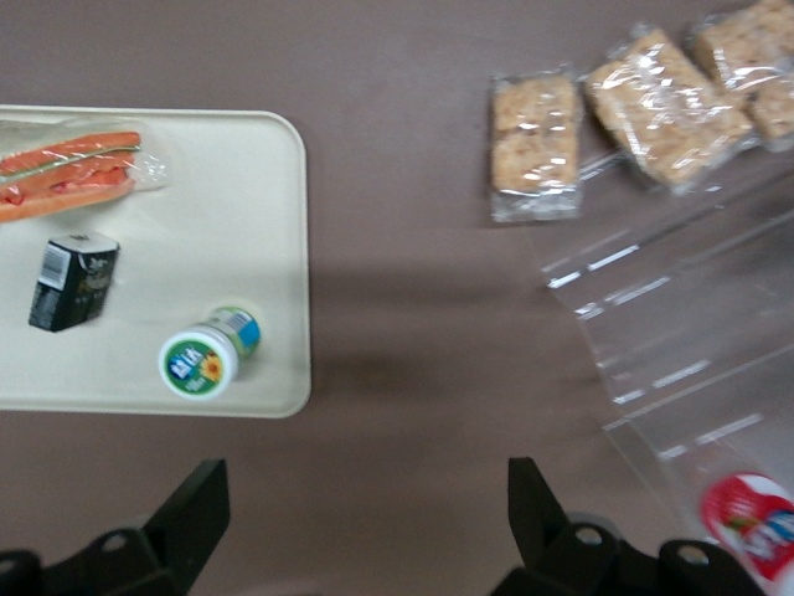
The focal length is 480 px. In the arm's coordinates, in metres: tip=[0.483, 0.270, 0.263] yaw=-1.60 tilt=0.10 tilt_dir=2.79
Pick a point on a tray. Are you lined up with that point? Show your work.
Tray: at (216, 239)
Where the gripper would land: (402, 288)
Error right in the image ≈ -0.160 m
Error up in the image ≈ 0.047 m
Image right, in the arm's axes = (cos(yaw), sin(yaw)) = (cos(-1.60), sin(-1.60)) = (-0.029, -1.000)
Image up, in the arm's axes = (-sin(yaw), cos(yaw)) = (1.000, -0.029)
Move = error right · image right + error up · image up = -0.160 · (-0.029, -1.000) + 0.047 · (1.000, -0.029) = (0.052, 0.159) m
Goal = tip + move = (0.483, 0.270) + (0.052, 0.159) = (0.535, 0.429) m
Distance to move = √(0.052² + 0.159²) = 0.167 m
Lined up (within 0.02 m)? 0.167 ≥ 0.02, so no
